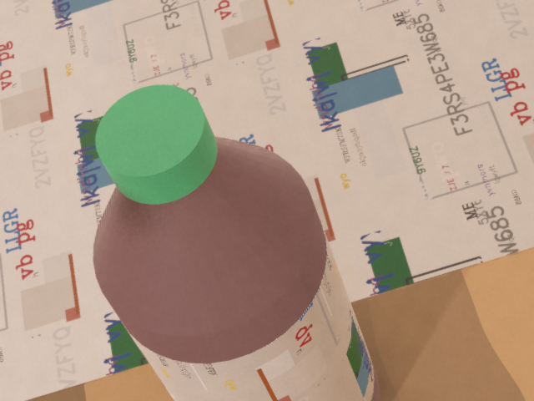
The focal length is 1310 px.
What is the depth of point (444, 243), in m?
1.437
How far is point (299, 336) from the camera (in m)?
0.388
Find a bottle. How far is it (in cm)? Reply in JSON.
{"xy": [221, 261], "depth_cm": 36.0}
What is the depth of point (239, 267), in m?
0.362
